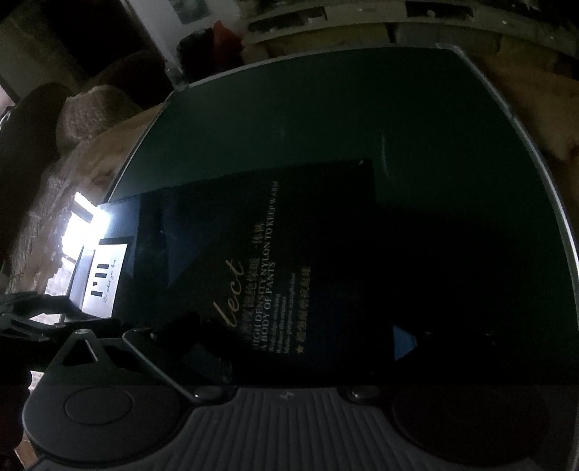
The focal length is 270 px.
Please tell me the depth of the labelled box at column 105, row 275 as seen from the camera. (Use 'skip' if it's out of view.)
Roughly 7.0in.
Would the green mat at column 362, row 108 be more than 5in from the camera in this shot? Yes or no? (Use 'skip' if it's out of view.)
Yes.
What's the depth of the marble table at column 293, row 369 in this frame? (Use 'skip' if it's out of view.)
skip
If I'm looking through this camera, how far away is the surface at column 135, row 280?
Roughly 6.5in.
